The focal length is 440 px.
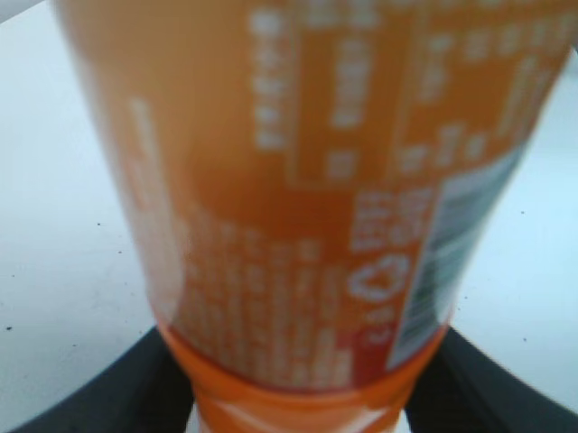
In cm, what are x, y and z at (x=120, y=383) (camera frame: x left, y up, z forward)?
(3.0, -3.2, 8.0)

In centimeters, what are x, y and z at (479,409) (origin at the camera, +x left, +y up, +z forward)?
(-3.1, -3.4, 7.3)

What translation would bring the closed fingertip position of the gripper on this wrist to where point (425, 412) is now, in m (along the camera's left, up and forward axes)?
(-0.027, -0.011, -0.021)

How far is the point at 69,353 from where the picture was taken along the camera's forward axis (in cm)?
18.0

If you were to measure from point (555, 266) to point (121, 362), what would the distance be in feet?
0.669

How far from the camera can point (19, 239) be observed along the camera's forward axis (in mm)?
222

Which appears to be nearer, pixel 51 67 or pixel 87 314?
pixel 87 314

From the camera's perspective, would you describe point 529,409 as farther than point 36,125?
No

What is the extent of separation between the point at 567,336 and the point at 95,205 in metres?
0.233

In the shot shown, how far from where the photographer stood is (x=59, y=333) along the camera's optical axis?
0.187 metres

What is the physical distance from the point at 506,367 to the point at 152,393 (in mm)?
152

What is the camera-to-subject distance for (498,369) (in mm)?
85

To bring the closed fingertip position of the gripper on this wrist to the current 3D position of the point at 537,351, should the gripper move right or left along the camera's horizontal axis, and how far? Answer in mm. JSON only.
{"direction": "right", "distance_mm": 99}

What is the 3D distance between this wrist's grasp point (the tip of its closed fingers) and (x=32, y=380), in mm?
119

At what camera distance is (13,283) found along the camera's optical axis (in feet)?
0.668

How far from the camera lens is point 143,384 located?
0.079 meters

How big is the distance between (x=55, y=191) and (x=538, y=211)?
0.261 metres

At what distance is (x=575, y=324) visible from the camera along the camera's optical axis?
191 millimetres

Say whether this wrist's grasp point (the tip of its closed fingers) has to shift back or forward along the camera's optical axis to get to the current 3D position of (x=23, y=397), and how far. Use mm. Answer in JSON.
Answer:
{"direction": "forward", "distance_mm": 48}

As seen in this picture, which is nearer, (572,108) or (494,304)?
(494,304)

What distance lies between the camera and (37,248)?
0.218m

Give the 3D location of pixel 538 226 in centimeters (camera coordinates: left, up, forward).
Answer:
(-12.9, -1.3, 23.2)

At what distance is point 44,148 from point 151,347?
0.225m

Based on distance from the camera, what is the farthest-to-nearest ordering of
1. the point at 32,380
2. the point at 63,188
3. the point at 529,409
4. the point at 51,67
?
the point at 51,67
the point at 63,188
the point at 32,380
the point at 529,409

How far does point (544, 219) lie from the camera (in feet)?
0.772

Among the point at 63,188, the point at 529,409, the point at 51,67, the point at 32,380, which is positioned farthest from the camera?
the point at 51,67

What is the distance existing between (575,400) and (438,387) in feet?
0.381
